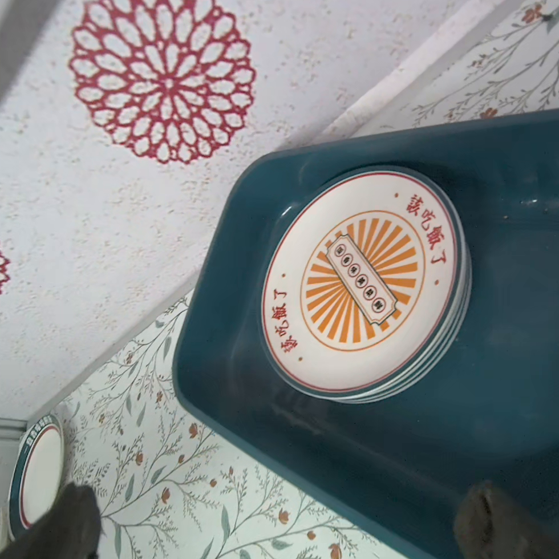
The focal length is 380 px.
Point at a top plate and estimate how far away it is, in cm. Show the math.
Position in the image: (363, 271)
Endpoints: (286, 378), (435, 186)
Size in pixels = √((435 − 286)² + (378 − 186)²) = 243 px
Real size ≈ 17.6 cm
Depth = focal length × real size / size in pixels = 380 × 17.6 / 243 = 27.5 cm
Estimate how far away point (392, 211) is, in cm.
30.5
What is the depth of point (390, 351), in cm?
26.0
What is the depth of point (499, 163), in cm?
26.8
